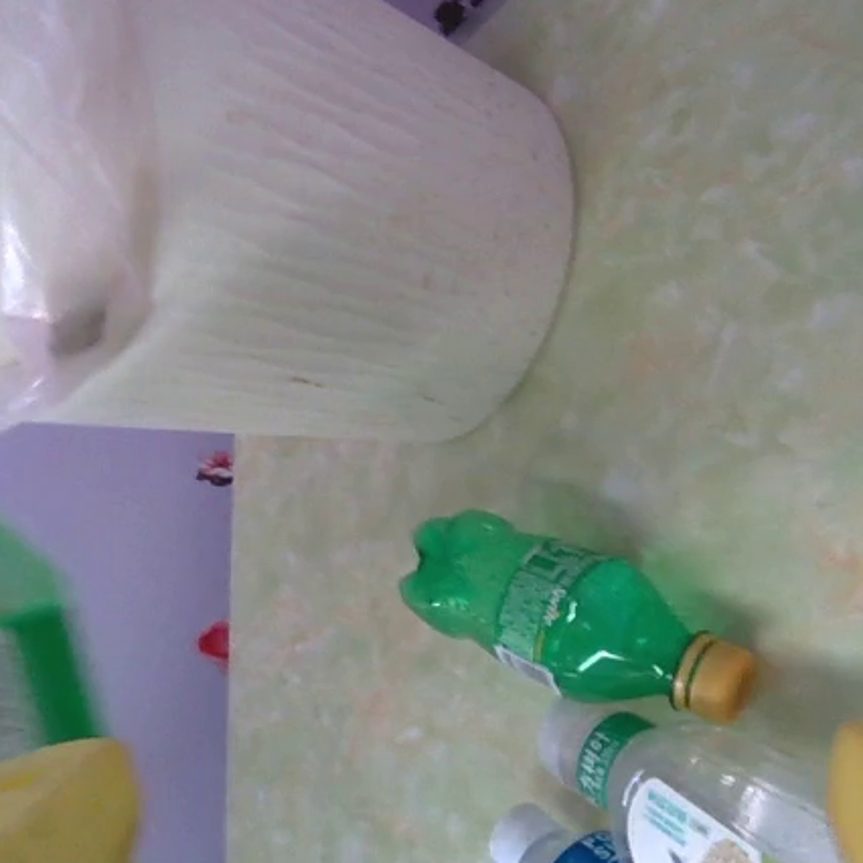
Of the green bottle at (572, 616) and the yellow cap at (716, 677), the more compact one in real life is the yellow cap.
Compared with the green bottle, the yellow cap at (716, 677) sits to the right in the photo.
